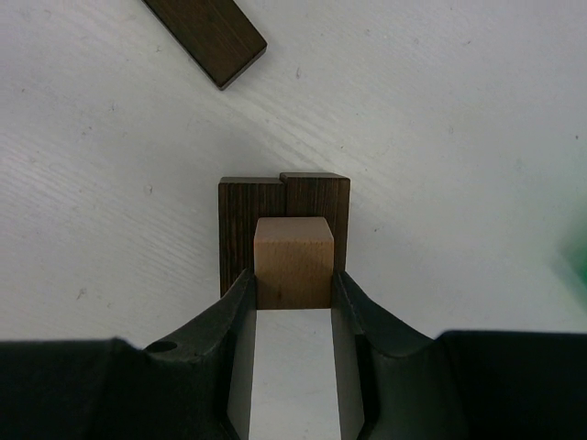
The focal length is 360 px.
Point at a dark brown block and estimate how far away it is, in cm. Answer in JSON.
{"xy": [247, 212], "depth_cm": 15.9}
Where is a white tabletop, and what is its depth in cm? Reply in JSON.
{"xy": [440, 138], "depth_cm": 19.7}
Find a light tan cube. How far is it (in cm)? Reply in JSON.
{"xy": [293, 261], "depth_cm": 13.2}
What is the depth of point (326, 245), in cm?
13.2
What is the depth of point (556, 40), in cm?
19.5
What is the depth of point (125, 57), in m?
0.165
